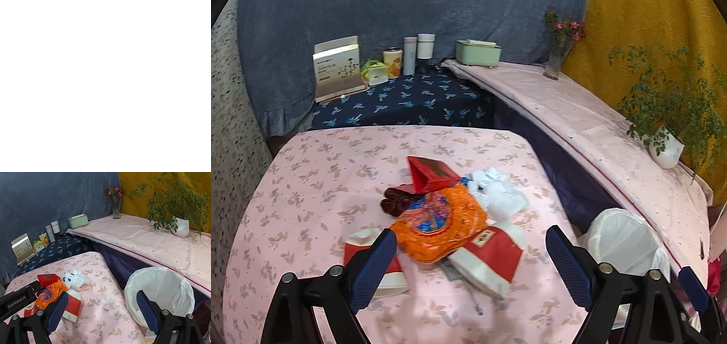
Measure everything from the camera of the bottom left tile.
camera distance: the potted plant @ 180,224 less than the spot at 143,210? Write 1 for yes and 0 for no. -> 1
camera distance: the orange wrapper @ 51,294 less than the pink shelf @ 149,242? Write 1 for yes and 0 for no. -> 1
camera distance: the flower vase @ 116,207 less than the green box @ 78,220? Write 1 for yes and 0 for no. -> 0
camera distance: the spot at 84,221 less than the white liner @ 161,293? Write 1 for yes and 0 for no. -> 0
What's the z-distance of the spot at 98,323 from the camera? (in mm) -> About 231 mm.
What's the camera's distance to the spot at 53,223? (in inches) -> About 35.8 in.
